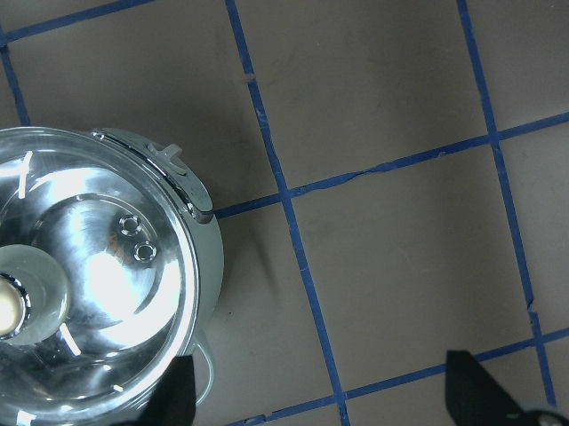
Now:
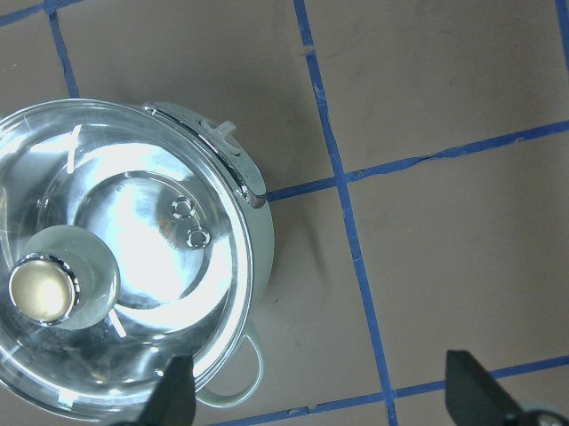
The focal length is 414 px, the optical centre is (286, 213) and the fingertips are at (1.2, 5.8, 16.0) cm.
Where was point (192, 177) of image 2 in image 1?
[141, 197]
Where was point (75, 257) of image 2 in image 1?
[26, 275]
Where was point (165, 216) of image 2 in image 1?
[113, 232]
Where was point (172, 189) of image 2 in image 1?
[122, 209]
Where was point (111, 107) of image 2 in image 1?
[60, 134]
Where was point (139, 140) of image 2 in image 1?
[88, 164]
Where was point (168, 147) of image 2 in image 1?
[116, 170]
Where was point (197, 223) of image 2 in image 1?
[148, 239]
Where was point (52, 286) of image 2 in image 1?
[3, 301]
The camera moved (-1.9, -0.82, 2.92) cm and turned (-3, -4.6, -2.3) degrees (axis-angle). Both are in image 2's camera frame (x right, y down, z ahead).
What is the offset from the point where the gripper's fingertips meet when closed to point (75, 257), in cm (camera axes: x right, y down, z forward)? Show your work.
In image 1: (26, 275)
Lens distortion: small
With the camera's turn undone = (26, 275) rotated by (3, 4.6, 2.3) degrees = (70, 241)
Disparity in y = 241 - 257 = -16 px
Pixels from centre = 241 - 213 = 28 px
Depth = (focal length * move down - pixels from centre * move ahead) / disparity = (414 * (-0.82) - 28 * 2.92) / (-16) = (-339.48 - 81.76) / (-16) = -421.24 / (-16) = 26.3 cm
Right of the camera = (x - centre x) * depth / focal length = (75 - 286) * 26.3 / 414 = -13.4 cm
Down from the camera = (y - centre y) * depth / focal length = (257 - 213) * 26.3 / 414 = 2.8 cm
From the fingertips = (right, down, depth) - fingertips = (-13.4, 2.8, 26.3) - (1.2, 5.8, 16.0) = (-14.6, -3.0, 10.3) cm
Between the fingers? no
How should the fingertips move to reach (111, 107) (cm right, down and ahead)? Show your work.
In image 1: (60, 134)
Lens distortion: small
With the camera's turn undone = (60, 134) rotated by (3, 4.6, 2.3) degrees = (103, 107)
Disparity in x = 103 - 111 = -8 px, too small to triangulate
Estimated depth ~ 29.0 cm
Right of the camera = (x - centre x) * depth / focal length = (111 - 286) * 29.0 / 414 = -12.3 cm
Down from the camera = (y - centre y) * depth / focal length = (107 - 213) * 29.0 / 414 = -7.4 cm
From the fingertips = (right, down, depth) - fingertips = (-12.3, -7.4, 29.0) - (1.2, 5.8, 16.0) = (-13.5, -13.2, 13.0) cm
Between the fingers? no
